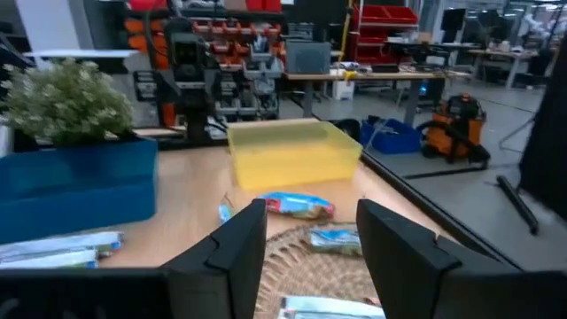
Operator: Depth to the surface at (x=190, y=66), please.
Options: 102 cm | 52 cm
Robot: 52 cm
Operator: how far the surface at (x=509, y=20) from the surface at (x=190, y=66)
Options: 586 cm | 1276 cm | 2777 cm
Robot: 586 cm
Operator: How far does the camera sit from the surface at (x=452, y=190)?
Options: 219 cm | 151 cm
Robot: 219 cm
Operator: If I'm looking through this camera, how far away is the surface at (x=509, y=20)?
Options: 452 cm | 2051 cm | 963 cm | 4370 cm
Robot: 452 cm
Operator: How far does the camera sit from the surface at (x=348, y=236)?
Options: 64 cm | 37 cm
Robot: 37 cm
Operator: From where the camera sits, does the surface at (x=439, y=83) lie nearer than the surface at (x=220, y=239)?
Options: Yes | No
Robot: No
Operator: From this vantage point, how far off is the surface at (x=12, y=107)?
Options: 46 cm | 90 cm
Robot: 46 cm
